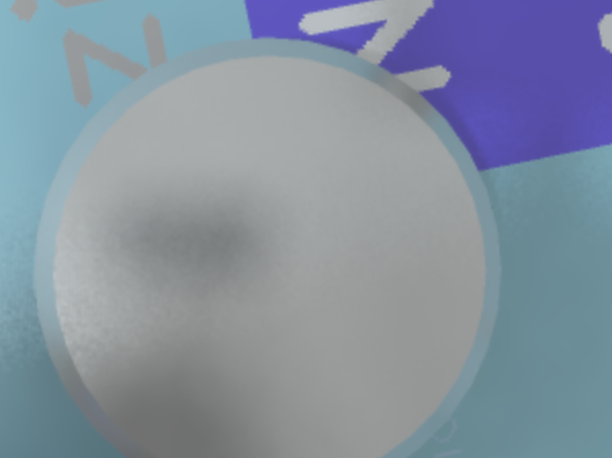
Prompt: Assess if the point at (506,442) is at a larger distance from the camera than the can at (267,270). Answer yes or no.
Response: yes

Prompt: The point at (76,434) is how far from the camera?
Response: roughly 21.0 cm

Prompt: How much further away from here is the point at (565,307) than the point at (324,174)?
Response: roughly 4.1 cm

Prompt: The point at (109,17) vs the point at (154,227): is the first one nearer the camera? Answer yes or no.
Response: no

Prompt: Looking at this photo, what's the depth of the point at (527,399)?
Response: roughly 22.2 cm

Prompt: How long would a straight line from the point at (565,307) to the can at (267,270) be?
Response: roughly 7.6 cm

Prompt: How far apart are the point at (109,17) and the point at (154,227) in real space, point to point?
Response: roughly 5.8 cm

Prompt: So how far is the point at (527,399) from the point at (324,174)?
Response: roughly 7.5 cm

